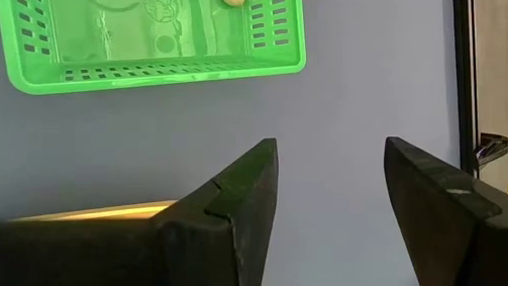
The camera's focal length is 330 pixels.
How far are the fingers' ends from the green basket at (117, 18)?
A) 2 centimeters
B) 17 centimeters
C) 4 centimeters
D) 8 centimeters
B)
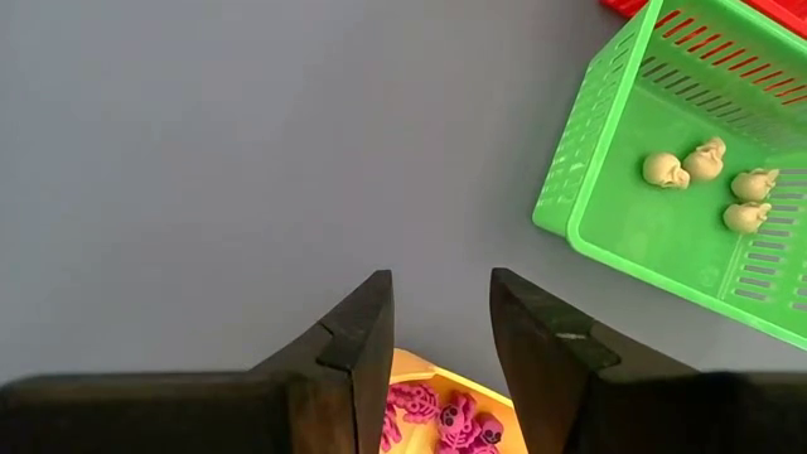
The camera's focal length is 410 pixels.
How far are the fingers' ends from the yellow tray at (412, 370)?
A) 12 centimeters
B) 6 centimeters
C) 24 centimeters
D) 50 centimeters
B)
